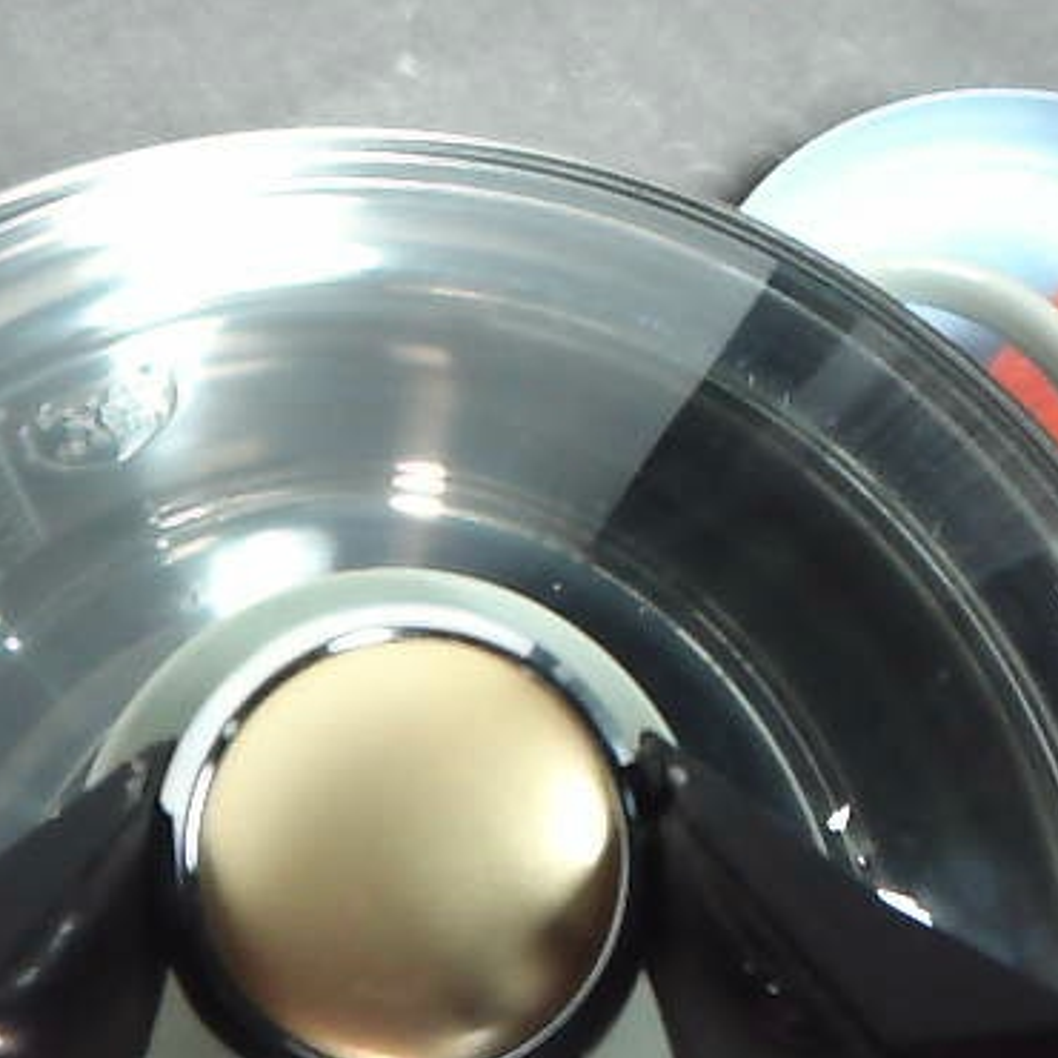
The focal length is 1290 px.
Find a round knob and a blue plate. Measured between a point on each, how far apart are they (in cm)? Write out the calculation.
Round knob: pixel (413, 830), depth ≈ 10.7 cm
Blue plate: pixel (1033, 187), depth ≈ 37.3 cm
Offset in the image plane ≈ 21.6 cm
Depth offset = 37.3 - 10.7 = 26.6 cm
Straight-line distance = √(offset in the image plane² + depth offset²) = √(21.6² + 26.6²) = 34.3 cm
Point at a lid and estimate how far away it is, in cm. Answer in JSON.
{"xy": [190, 381], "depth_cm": 21.4}
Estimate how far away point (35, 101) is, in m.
0.377
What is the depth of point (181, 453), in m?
0.221
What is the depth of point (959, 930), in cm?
20.5
